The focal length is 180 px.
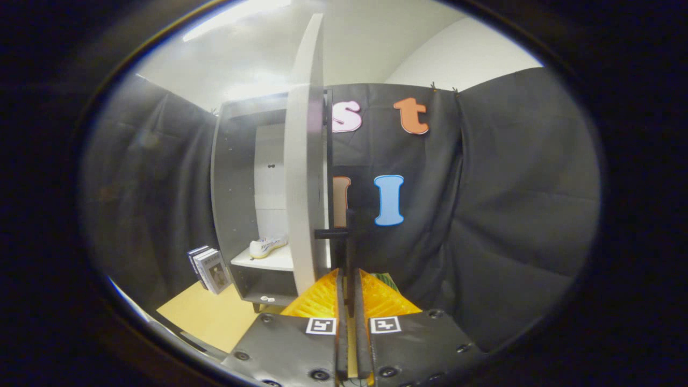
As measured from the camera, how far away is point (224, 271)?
62.2 cm

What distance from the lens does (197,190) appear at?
0.704 meters

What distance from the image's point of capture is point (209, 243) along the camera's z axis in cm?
74.9

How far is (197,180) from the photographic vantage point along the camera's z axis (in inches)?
27.58

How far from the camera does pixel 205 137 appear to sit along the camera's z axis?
708 mm
